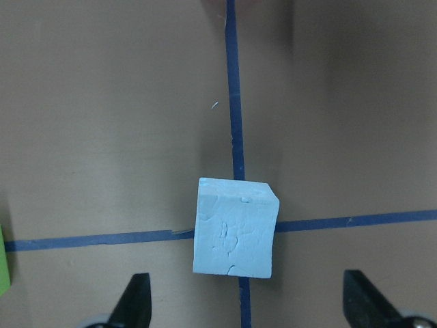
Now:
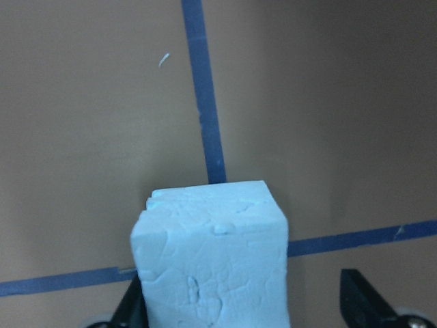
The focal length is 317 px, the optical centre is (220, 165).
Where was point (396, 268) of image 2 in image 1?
[347, 244]
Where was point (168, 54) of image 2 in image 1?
[217, 102]
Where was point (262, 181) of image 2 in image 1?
[266, 183]
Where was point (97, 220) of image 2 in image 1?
[162, 198]
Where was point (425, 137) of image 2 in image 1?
[366, 162]
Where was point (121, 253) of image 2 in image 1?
[174, 221]
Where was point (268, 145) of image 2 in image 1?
[271, 160]
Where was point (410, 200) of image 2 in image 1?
[356, 201]
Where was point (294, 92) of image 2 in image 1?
[289, 130]
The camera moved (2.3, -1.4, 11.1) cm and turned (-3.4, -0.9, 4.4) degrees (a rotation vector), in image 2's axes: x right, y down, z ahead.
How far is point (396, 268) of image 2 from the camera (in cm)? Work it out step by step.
Same point in image 1: (347, 244)
Lens distortion: small
Without the rotation = (347, 244) rotated by (3.4, 0.9, -4.4) degrees = (356, 215)
Parallax in y = 215 − 268 = -53 px
Pixels from centre = 215 − 165 = 50 px
Depth = (focal length × move down − pixels from centre × move ahead) / parallax = (317 × (-1.4) − 50 × 11.1) / (-53) = (-443.8 − 555) / (-53) = -998.8 / (-53) = 18.8 cm
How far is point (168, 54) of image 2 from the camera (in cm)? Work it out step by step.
Same point in image 1: (217, 102)
Lens distortion: small
Without the rotation = (217, 102) rotated by (3.4, 0.9, -4.4) degrees = (216, 82)
Parallax in x = 216 − 168 = 48 px
Pixels from centre = 216 − 220 = -4 px
Depth = (focal length × move right − pixels from centre × move ahead) / parallax = (317 × 2.3 − (-4) × 11.1) / 48 = (729.1 − (-44.4)) / 48 = 773.5 / 48 = 16.1 cm
